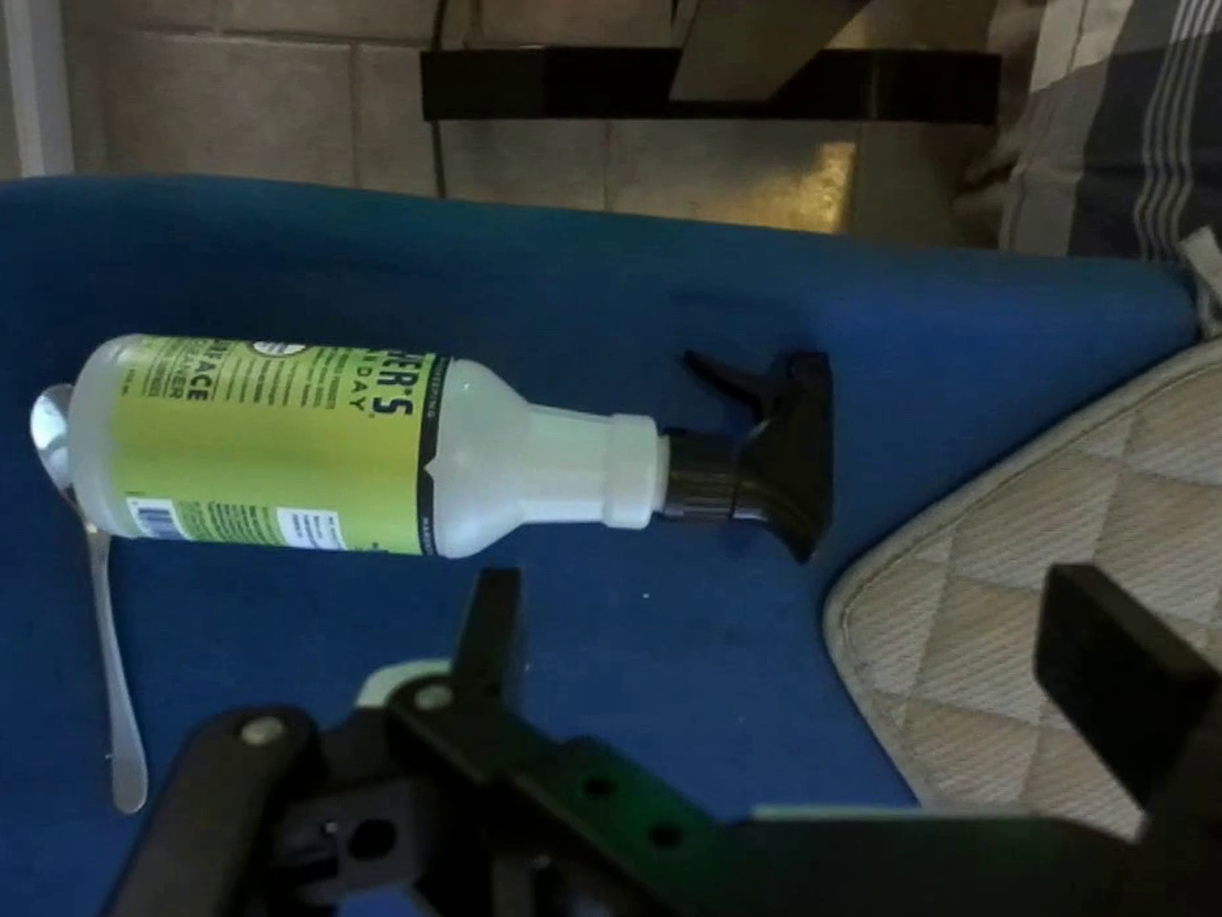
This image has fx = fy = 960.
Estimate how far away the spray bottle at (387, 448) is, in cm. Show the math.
Physical size ≈ 24.7 cm
Edges: (69, 440), (830, 460)
Size in pixels = √((830 − 69)² + (460 − 440)²) = 761 px
Distance from the camera = focal length × physical size ÷ size in pixels = 960 × 24.7 ÷ 761 = 31.2 cm
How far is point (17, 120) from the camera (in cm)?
105.7
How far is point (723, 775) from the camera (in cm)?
39.2
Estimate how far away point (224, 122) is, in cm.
112.5
